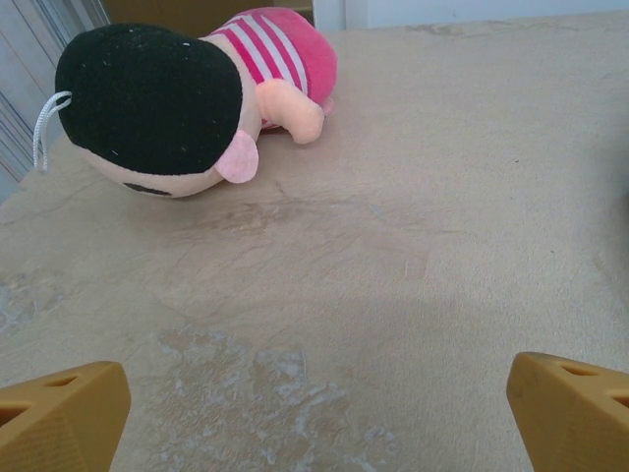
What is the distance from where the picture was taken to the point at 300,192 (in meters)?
0.244

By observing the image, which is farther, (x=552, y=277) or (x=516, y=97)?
(x=516, y=97)

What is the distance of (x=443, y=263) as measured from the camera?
0.197m

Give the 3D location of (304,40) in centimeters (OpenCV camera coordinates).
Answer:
(-0.4, -12.4, 24.4)

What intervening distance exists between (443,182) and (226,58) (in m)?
0.144

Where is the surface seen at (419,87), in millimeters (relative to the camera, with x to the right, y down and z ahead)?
(87, -119, 308)

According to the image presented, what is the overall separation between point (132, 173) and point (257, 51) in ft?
0.332

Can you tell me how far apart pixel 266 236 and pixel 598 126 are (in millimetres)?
229

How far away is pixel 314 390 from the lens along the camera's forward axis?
163 millimetres

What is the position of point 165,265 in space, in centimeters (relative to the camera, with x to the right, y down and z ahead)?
(-8.2, 1.6, 21.8)

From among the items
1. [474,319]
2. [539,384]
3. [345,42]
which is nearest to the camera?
[539,384]

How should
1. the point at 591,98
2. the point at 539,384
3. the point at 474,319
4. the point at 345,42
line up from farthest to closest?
the point at 345,42 → the point at 591,98 → the point at 474,319 → the point at 539,384

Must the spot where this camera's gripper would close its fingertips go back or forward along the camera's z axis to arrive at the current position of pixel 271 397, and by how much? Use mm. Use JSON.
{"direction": "forward", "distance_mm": 70}

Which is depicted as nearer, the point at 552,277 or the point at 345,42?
the point at 552,277

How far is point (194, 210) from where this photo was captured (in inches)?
9.61

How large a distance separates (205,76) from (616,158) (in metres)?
0.245

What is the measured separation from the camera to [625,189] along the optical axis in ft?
0.704

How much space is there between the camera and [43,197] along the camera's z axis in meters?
0.272

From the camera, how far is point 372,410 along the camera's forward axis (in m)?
0.155

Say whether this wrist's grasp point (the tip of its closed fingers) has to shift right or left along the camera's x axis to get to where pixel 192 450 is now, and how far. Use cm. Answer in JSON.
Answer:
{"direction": "left", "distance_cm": 5.0}

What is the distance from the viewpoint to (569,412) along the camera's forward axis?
7.3cm

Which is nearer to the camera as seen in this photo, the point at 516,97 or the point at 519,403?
the point at 519,403

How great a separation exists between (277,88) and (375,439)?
0.190 m

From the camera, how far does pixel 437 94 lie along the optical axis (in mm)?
297

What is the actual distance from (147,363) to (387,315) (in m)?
0.115

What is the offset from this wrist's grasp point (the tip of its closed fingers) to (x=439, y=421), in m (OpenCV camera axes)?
(0.048, 0.038, 0.057)

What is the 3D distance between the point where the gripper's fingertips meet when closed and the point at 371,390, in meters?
0.077
